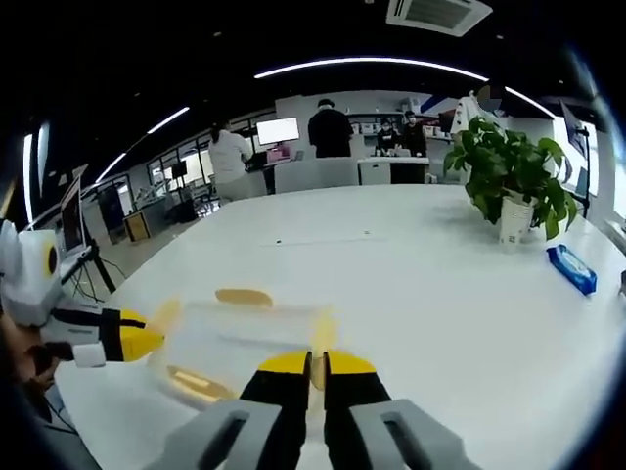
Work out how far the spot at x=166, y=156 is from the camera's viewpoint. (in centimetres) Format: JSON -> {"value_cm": 365.4}
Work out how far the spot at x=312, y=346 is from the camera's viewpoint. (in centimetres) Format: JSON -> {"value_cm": 21.4}
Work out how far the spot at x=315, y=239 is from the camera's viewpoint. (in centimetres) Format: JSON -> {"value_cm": 48.6}
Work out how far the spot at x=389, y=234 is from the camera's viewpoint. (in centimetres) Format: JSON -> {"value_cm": 45.5}
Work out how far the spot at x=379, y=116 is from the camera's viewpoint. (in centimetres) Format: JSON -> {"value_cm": 316.7}
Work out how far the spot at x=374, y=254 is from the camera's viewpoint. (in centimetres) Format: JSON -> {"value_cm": 39.0}
